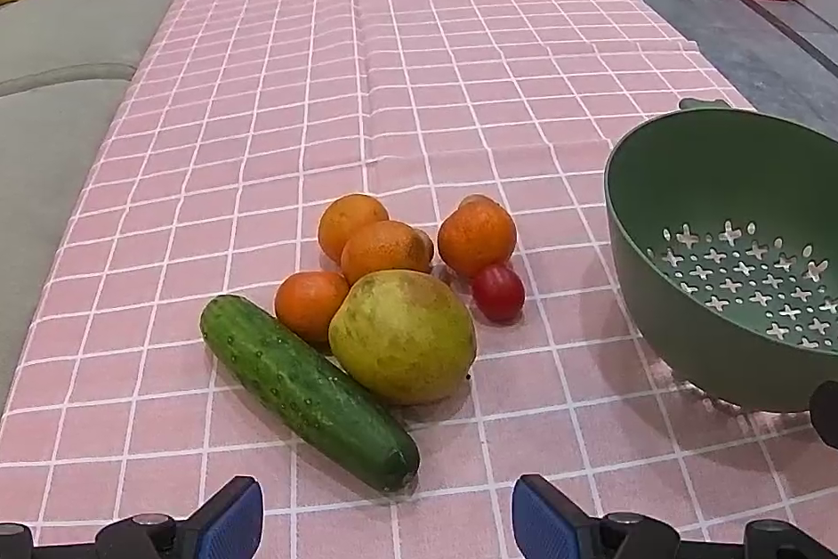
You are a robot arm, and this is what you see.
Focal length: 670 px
(1) With a dark bar growing down from the image's top, would the dark green cucumber stay uncovered longer than the empty green colander?
Solution: yes
(2) If you flipped this picture across its horizontal axis, on which side of the dark green cucumber would the small red tomato near (497, 293) be: left or right?
Solution: right
(3) If we want the empty green colander and the small red tomato near (497, 293) less likely to touch, which way should the small red tomato near (497, 293) be nudged sideways in the picture, left or right?
Solution: left
(4) If the arm on the image's right takes whichever of the two is further right, which does it take, the empty green colander or the dark green cucumber?
Solution: the empty green colander
(5) In top-left-origin pixel coordinates, is the y of the dark green cucumber minus the y of the small red tomato near (497, 293) positive or negative?
Solution: positive
